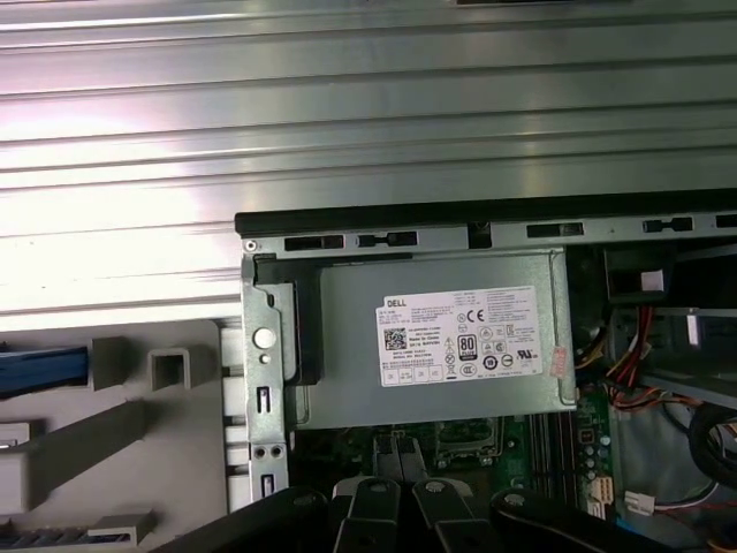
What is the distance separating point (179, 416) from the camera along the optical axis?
1.188 ft

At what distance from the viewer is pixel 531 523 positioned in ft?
0.317

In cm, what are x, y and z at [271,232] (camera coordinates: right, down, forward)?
(-4.4, -2.3, 20.7)

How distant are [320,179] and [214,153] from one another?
91 millimetres

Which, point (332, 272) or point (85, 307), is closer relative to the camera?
point (332, 272)

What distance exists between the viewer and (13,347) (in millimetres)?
361

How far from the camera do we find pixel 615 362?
0.331 meters

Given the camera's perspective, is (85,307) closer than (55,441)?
No

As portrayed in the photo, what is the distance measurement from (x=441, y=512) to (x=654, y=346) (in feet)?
1.112

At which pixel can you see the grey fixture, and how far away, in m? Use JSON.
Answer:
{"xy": [151, 380], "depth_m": 0.323}

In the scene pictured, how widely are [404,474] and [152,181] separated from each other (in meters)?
0.342

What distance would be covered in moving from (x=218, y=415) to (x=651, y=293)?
31.2 cm

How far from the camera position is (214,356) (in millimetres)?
366

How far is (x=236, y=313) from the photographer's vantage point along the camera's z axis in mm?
373

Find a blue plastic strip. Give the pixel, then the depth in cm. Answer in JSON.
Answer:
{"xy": [40, 369], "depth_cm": 28.0}

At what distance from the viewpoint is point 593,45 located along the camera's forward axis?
1.290 ft

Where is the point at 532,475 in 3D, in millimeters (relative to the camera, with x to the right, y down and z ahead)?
(127, 149, 351)

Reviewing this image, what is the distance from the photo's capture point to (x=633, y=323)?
1.105 ft

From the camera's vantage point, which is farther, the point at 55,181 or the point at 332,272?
the point at 55,181
